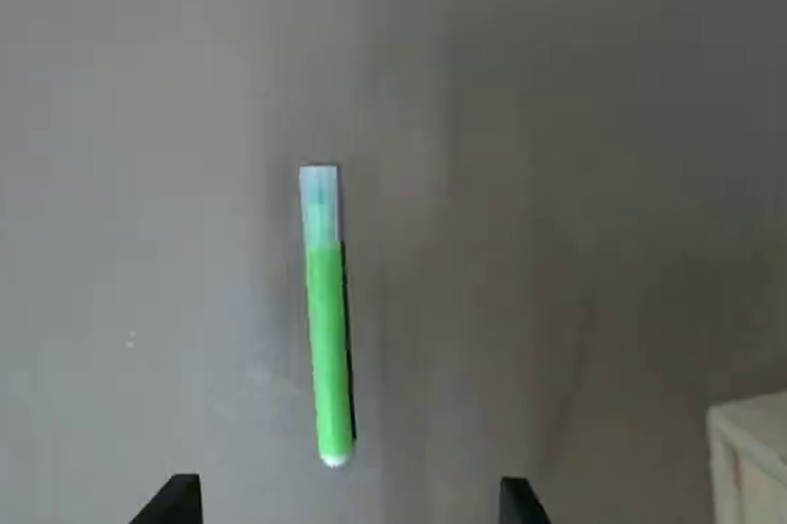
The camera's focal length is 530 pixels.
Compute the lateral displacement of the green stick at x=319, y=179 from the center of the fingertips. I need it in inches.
0.7 to the left

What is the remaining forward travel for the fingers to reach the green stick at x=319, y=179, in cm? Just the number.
6.9

